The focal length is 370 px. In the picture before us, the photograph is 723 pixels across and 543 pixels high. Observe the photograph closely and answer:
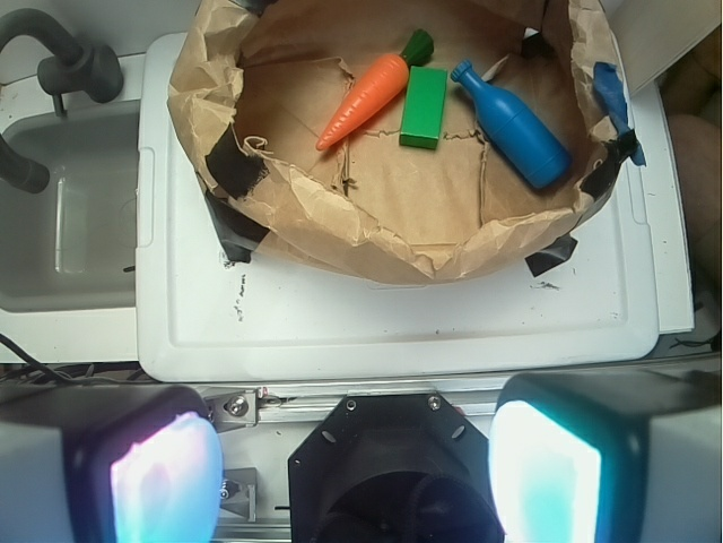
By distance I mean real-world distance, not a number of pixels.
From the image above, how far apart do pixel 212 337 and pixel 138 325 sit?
6.2cm

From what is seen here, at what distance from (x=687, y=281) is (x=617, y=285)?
6.8 centimetres

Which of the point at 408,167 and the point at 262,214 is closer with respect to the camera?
the point at 262,214

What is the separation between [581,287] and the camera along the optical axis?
0.280m

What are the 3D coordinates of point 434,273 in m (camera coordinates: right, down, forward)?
(0.043, -0.002, 0.177)

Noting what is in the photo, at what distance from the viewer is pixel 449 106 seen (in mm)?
291

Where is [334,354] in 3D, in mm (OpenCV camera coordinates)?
(-6, 58, 281)

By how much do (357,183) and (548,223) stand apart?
14.7 cm

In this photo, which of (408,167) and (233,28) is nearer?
(233,28)

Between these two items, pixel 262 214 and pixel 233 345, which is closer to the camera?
pixel 262 214

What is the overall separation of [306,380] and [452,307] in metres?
0.124

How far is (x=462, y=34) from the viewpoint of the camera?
11.43 inches

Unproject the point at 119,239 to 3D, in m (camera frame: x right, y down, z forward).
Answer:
(-0.203, -0.034, 0.329)

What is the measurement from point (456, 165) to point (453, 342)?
0.442ft

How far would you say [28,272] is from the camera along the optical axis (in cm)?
32.7

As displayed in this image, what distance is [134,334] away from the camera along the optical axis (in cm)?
30.0

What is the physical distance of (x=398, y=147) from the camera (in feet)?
0.944

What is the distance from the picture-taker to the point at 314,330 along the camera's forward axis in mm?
284

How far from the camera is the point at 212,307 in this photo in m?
0.289

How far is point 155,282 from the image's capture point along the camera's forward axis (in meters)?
0.291

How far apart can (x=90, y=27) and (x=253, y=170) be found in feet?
0.866
